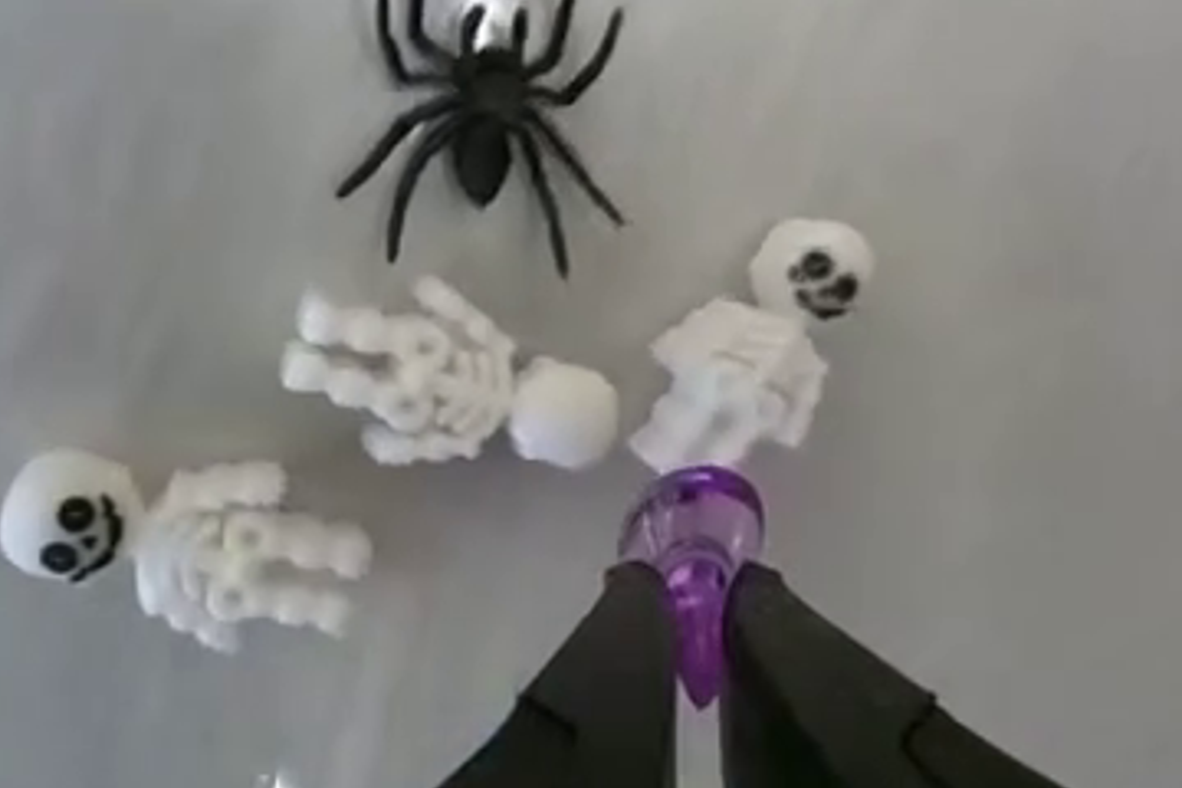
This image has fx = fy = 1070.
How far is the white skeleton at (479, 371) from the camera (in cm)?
11.5
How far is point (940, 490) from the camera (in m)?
0.148
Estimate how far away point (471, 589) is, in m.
0.128
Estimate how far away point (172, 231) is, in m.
0.107
